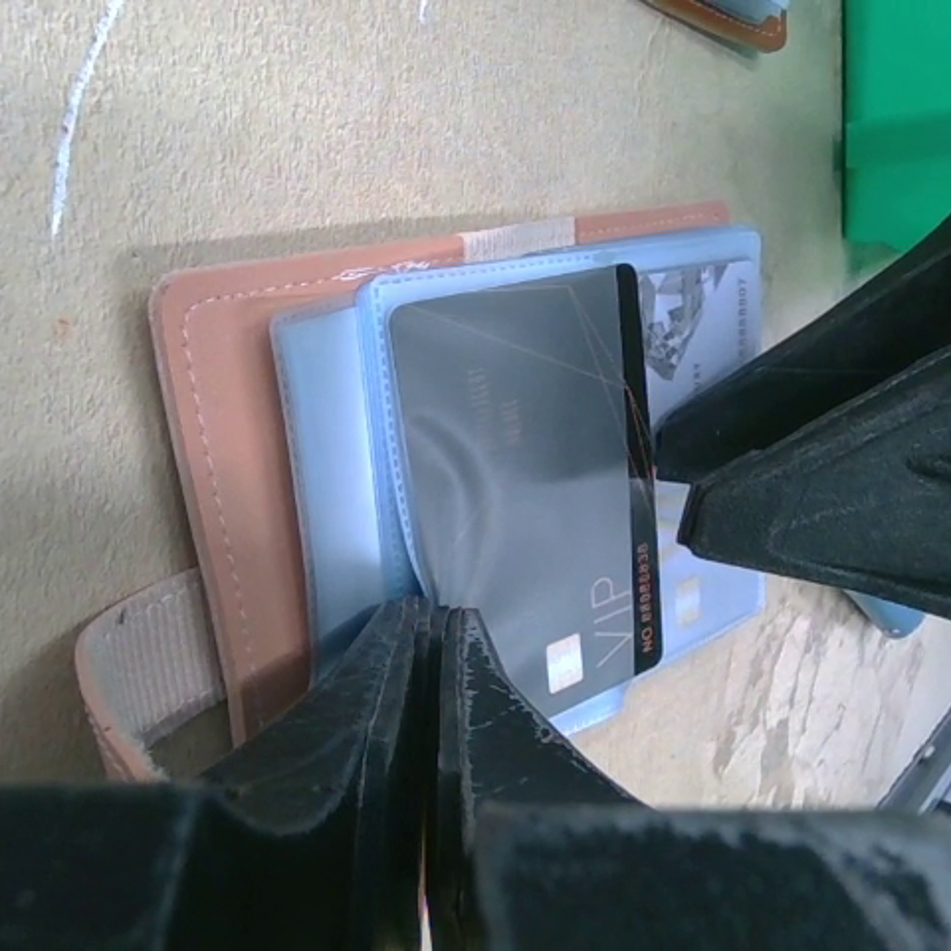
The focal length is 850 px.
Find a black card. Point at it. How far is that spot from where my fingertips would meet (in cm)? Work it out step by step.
Where the fingertips would meet: pixel (432, 623), depth: about 14.8 cm
Black card: pixel (520, 367), depth: about 15.0 cm
Forward = object depth - fingertip depth = 15.0 - 14.8 = 0.2 cm
Right of the fingertips: about 1.5 cm
Down from the fingertips: about -4.5 cm
Total distance = sqrt(forward^2 + right^2 + down^2) = sqrt(0.2^2 + 1.5^2 + (-4.5)^2) = 4.7 cm
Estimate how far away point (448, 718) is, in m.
0.092
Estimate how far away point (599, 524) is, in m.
0.166
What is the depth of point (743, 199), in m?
0.242
